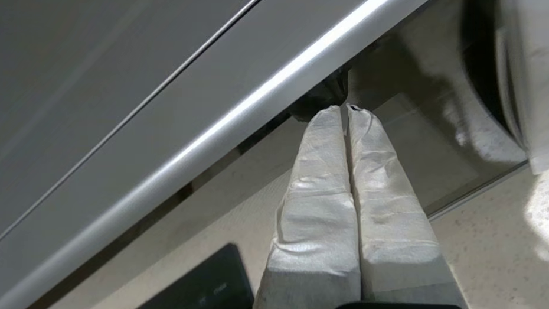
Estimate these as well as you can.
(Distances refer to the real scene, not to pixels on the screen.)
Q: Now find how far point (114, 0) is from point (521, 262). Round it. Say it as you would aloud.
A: thirty-two centimetres
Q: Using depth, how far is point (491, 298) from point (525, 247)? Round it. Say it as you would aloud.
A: five centimetres
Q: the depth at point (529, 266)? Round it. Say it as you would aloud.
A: twenty-eight centimetres
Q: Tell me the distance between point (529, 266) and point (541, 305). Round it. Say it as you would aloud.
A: three centimetres
